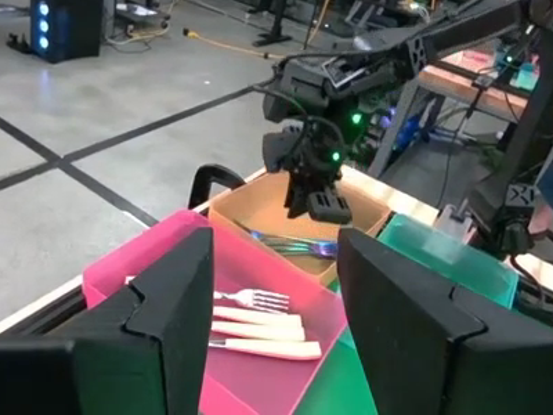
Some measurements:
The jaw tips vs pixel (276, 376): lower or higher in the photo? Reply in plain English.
The jaw tips are higher in the photo.
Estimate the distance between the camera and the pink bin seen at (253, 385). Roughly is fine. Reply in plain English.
Approximately 47 cm.
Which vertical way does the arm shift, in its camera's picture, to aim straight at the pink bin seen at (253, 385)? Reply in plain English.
Move the hand down.
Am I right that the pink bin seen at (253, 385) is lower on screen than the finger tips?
Yes.
